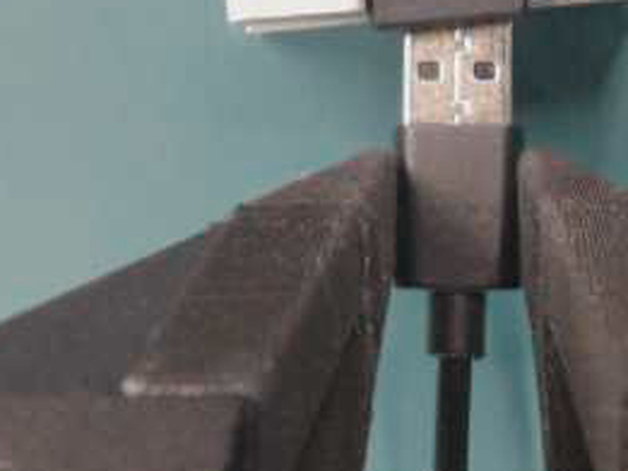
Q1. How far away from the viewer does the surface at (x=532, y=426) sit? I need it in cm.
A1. I'd estimate 19.6 cm.

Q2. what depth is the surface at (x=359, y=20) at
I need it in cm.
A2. I'd say 18.7 cm.

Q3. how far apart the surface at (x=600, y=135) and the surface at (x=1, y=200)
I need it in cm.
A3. It comes to 7.6 cm.

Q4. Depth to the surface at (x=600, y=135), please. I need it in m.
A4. About 0.196 m from the camera.

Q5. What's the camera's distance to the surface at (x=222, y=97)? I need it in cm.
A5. The depth is 19.9 cm.

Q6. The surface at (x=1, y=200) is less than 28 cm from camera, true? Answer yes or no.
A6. Yes.

